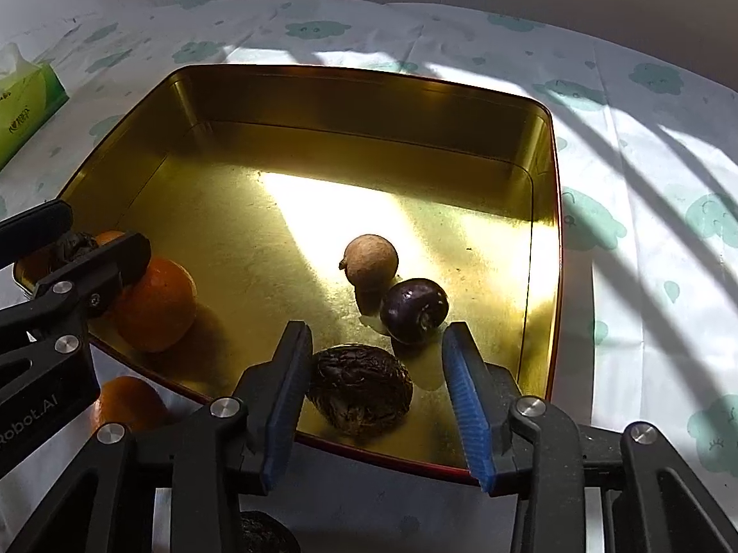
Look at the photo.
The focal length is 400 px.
Using clock directions with 12 straight ahead, is the orange at pixel column 152, row 315 nearer 3 o'clock or 9 o'clock for someone behind the camera facing the same way?
9 o'clock
Gust hitting the orange at pixel column 152, row 315 on its centre-facing side: would it move left or right in the photo?
Left
